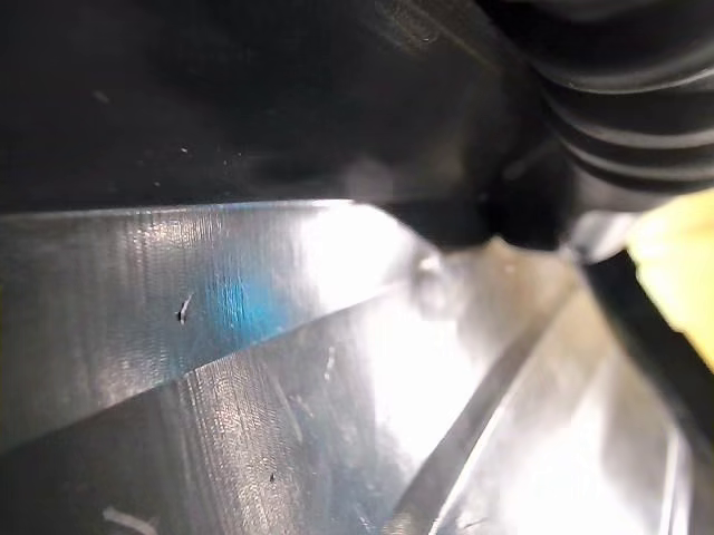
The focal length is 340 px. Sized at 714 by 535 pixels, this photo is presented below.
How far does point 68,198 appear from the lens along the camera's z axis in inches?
2.49

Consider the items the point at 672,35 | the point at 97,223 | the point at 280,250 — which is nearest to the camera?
the point at 672,35

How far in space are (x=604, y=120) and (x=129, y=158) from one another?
89mm

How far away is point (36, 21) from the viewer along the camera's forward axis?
0.043 metres

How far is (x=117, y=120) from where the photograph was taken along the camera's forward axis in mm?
56

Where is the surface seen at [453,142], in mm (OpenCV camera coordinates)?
(23, -36, 89)

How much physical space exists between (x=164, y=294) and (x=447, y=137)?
76mm

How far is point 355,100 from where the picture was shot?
0.069 m

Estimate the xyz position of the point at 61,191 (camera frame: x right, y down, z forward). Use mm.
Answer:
(-56, -16, 62)

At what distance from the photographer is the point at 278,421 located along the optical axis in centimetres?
7.8

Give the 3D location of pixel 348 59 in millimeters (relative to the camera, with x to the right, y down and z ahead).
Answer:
(-3, -39, 60)

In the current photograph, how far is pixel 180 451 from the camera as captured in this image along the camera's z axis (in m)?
0.068

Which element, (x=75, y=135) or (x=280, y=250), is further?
(x=280, y=250)

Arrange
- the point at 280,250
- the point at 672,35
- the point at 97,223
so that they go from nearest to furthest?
1. the point at 672,35
2. the point at 97,223
3. the point at 280,250

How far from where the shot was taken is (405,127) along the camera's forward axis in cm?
7.9

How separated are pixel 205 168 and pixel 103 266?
28 millimetres

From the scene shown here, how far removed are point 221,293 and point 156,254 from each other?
0.015 metres

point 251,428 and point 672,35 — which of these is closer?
point 672,35

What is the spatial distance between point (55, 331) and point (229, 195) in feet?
0.138

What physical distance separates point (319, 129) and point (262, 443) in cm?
7.0

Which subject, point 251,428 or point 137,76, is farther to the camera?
point 251,428

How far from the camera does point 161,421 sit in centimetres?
6.7

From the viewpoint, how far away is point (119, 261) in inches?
2.64
